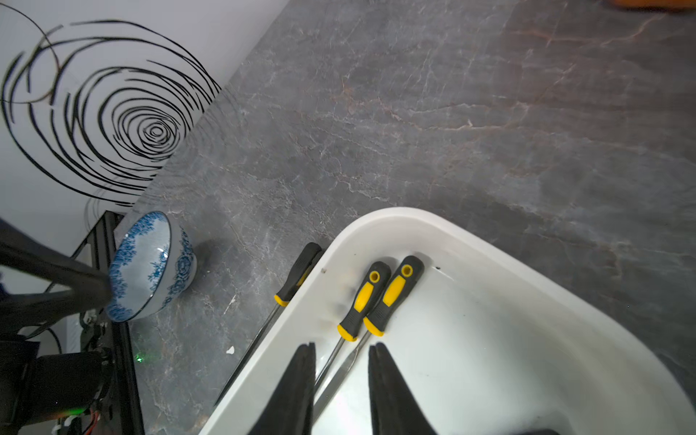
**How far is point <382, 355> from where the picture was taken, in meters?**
approx. 0.08 meters

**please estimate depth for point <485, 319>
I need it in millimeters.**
approx. 159 millimeters

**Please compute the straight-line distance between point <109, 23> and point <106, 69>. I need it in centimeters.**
approx. 6 centimeters

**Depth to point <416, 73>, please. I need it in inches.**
approx. 10 inches

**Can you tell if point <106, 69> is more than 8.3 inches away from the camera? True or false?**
true

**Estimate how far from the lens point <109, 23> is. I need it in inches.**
approx. 14 inches

